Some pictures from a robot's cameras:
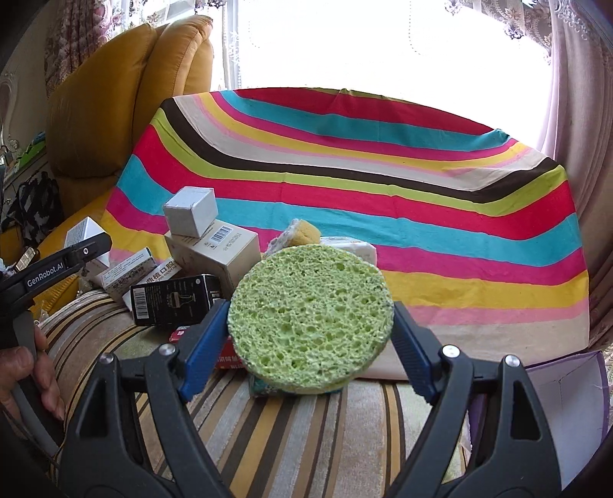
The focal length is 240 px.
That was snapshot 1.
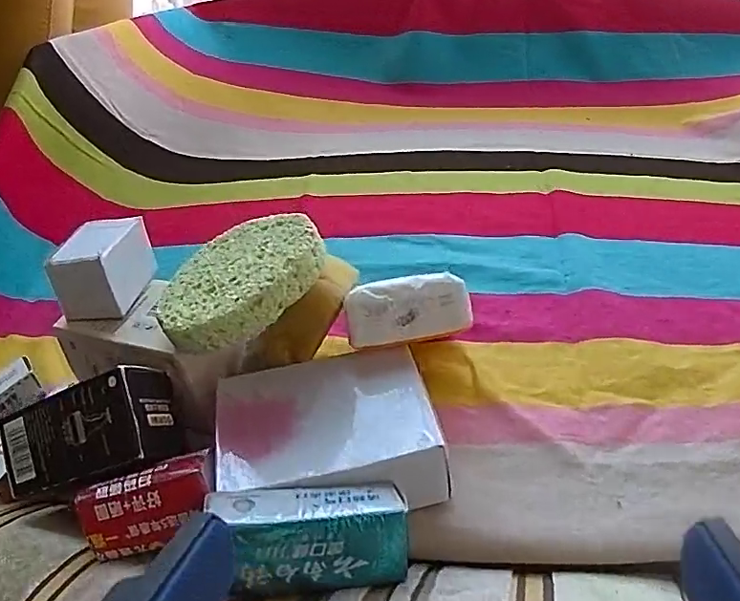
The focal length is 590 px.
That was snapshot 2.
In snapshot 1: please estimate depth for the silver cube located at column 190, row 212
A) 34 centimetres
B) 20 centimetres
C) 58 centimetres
B) 20 centimetres
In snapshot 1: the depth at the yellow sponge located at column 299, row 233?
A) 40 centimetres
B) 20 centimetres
B) 20 centimetres
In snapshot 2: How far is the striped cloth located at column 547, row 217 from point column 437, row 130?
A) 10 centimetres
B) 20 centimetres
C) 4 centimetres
B) 20 centimetres
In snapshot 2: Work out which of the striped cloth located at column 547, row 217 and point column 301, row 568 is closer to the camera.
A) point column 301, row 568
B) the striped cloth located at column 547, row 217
A) point column 301, row 568
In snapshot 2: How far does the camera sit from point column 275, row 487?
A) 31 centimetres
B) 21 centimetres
B) 21 centimetres
